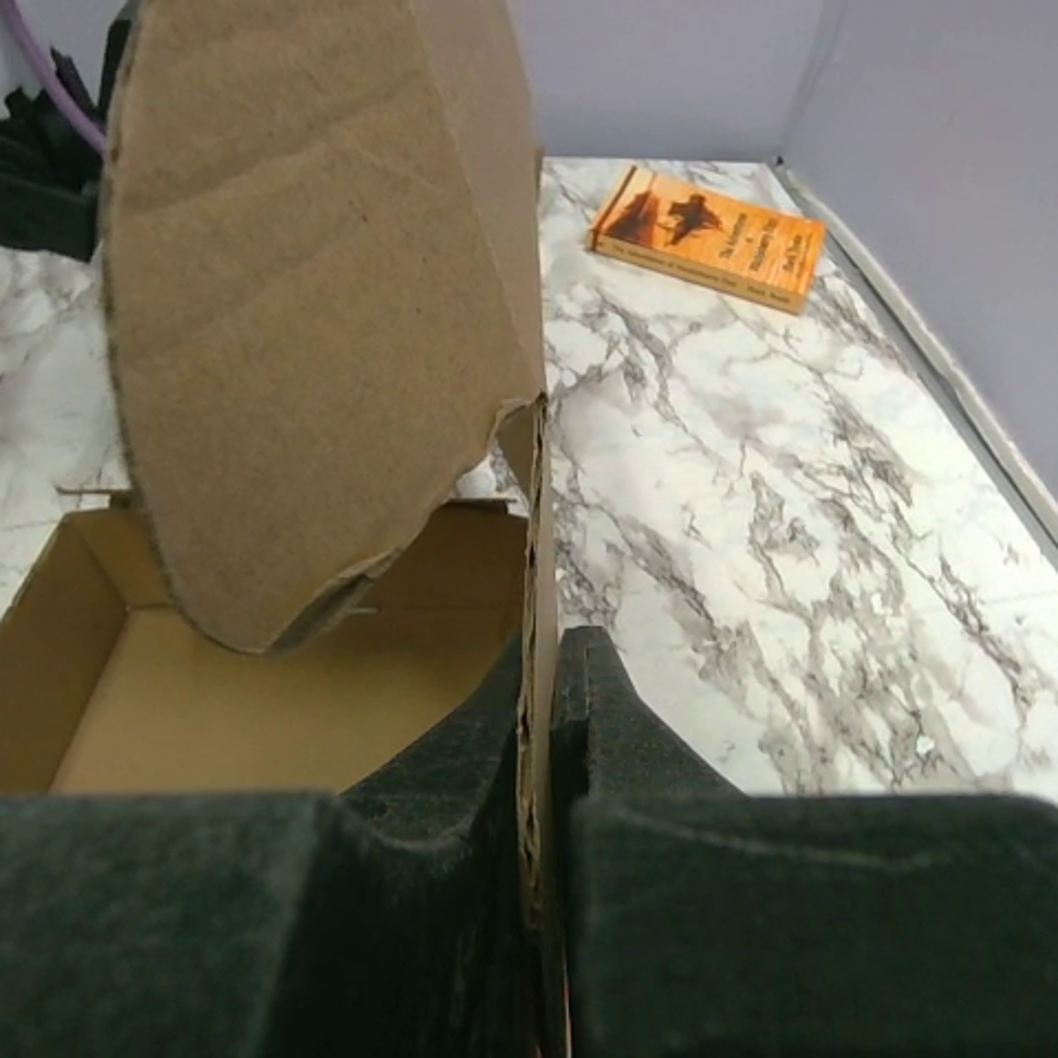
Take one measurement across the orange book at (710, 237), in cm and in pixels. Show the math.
Physical size ≈ 17.2 cm
Edges: (605, 206), (813, 269)
Apparent size = √((813 − 605)² + (269 − 206)²) = 217 px
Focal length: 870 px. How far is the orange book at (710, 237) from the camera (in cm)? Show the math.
Distance from the camera = focal length × physical size / apparent size = 870 × 17.2 / 217 = 69.0 cm
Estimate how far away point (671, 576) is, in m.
0.48
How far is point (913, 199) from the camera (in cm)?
69.1
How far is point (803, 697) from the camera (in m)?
0.44
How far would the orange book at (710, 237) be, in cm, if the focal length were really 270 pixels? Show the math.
Distance from the camera = focal length × physical size / apparent size = 270 × 17.2 / 217 = 21.4 cm
